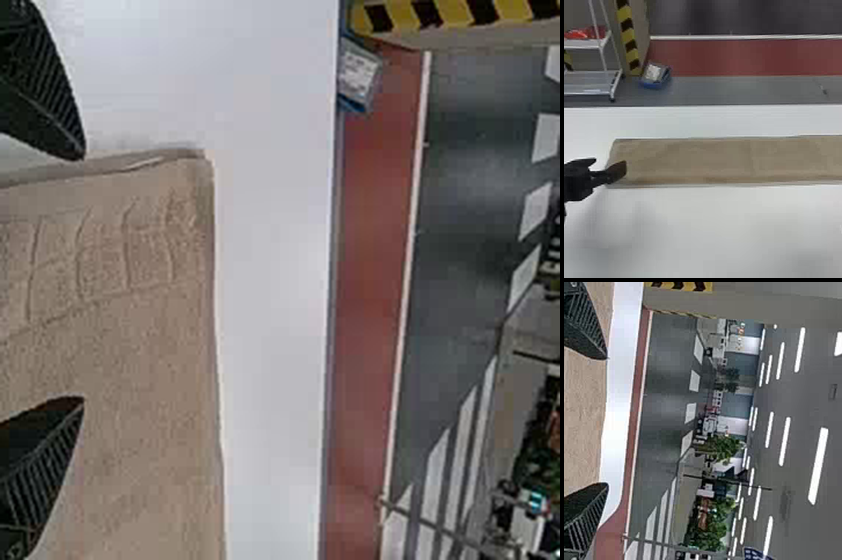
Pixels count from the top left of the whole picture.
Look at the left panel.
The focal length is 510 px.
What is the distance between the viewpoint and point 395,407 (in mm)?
3428

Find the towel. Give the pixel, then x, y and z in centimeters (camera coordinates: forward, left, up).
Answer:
(112, 304), at (27.8, 9.2, -1.4)

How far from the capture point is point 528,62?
4.762 meters

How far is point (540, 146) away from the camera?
6.023 metres

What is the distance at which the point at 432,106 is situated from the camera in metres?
2.977

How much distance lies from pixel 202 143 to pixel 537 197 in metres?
7.218

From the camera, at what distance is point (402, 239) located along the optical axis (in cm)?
299.7

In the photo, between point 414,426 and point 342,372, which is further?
point 414,426

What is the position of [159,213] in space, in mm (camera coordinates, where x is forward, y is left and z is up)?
(288, 68, 38)

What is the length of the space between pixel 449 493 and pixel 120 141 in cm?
593.8

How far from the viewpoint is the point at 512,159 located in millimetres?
4948

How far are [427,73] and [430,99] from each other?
0.533ft

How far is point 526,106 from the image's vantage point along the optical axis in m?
5.064

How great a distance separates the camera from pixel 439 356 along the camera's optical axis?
412.7 cm

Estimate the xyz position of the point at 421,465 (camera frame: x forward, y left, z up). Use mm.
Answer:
(4284, -1199, -1577)

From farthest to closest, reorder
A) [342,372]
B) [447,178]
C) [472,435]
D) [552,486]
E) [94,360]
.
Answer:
1. [552,486]
2. [472,435]
3. [447,178]
4. [342,372]
5. [94,360]

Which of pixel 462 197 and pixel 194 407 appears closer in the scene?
pixel 194 407

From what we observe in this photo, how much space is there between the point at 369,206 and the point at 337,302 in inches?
20.40
